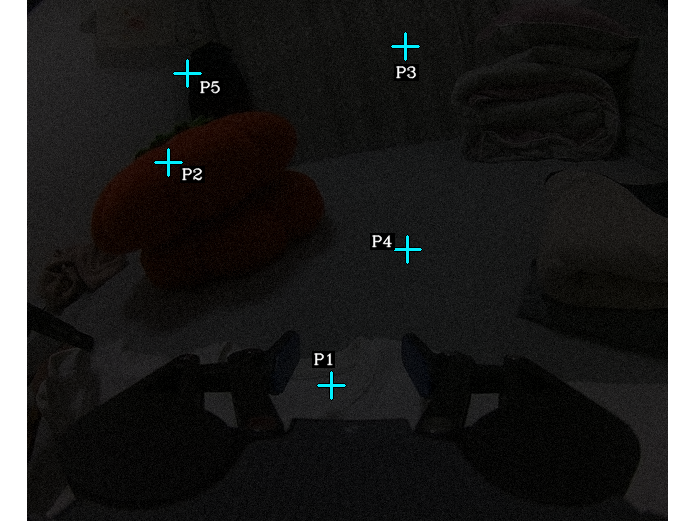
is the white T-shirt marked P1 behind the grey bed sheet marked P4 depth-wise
No.
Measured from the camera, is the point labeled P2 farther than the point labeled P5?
No.
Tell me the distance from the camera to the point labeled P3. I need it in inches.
Around 61.6 in.
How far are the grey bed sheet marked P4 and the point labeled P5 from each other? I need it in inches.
Approximately 95.0 in.
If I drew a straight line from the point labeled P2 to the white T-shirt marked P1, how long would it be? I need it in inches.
~10.8 in
